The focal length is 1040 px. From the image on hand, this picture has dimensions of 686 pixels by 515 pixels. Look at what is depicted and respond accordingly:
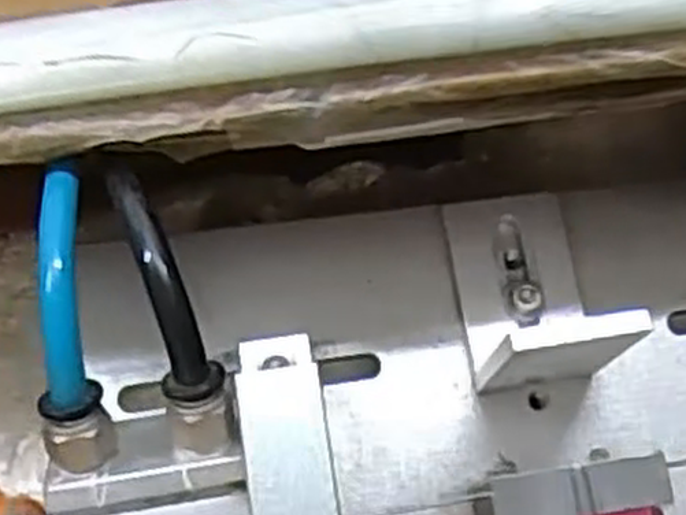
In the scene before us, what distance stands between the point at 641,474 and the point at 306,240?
0.127 metres

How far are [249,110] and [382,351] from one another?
9.4 cm

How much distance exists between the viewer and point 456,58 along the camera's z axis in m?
0.253

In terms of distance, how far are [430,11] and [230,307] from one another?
114 millimetres

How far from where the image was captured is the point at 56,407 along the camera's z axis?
241 mm

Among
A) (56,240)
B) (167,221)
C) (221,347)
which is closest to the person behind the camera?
(56,240)

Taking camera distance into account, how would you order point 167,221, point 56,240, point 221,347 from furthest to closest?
point 167,221
point 221,347
point 56,240

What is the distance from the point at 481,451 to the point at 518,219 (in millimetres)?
73

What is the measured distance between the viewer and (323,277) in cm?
32.5

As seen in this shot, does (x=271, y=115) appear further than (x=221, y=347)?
No

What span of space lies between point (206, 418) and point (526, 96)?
112mm

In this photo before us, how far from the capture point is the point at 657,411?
1.023ft

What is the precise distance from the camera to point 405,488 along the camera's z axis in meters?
0.303

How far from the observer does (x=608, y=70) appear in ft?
0.841

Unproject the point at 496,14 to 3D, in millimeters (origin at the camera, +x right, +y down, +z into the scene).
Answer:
(37, -59, 250)

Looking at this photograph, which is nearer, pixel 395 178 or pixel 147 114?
pixel 147 114

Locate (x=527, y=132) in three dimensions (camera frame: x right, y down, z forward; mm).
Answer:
(64, -44, 357)

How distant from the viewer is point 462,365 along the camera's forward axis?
313 millimetres

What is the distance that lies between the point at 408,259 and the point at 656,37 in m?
0.107

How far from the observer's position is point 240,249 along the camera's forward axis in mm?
333

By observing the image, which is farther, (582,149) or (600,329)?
(582,149)

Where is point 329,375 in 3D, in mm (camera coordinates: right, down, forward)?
(-4, 35, 313)

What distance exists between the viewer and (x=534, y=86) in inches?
10.16
